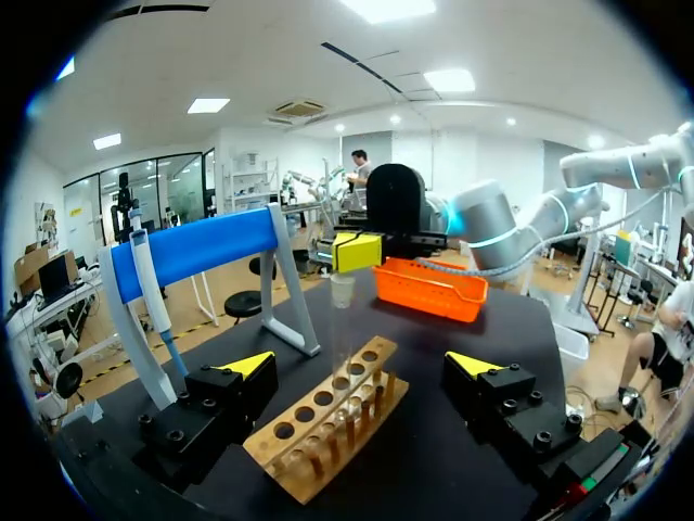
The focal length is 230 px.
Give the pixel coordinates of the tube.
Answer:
(344, 291)

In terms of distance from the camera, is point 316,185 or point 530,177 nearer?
point 316,185

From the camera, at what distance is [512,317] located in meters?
0.50

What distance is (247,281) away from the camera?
8.529ft

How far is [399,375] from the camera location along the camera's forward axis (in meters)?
0.36

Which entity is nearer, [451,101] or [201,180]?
[451,101]

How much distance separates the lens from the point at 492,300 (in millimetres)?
592

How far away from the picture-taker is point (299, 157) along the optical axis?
5216 millimetres

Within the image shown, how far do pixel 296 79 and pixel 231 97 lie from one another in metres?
1.05

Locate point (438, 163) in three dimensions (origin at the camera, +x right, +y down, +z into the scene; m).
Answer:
(1.852, -2.466, 4.641)

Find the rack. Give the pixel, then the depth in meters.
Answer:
(331, 417), 0.212 meters

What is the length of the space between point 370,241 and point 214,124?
509.7 centimetres

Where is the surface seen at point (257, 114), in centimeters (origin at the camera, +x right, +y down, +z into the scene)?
(-190.0, -297.0, 332.3)

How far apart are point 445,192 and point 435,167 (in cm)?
62.9

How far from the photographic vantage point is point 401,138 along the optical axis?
497.5cm

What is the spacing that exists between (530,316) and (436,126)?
5.24 meters

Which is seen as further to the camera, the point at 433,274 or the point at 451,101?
the point at 451,101

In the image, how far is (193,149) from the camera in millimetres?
3971

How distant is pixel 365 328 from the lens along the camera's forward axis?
0.50 meters
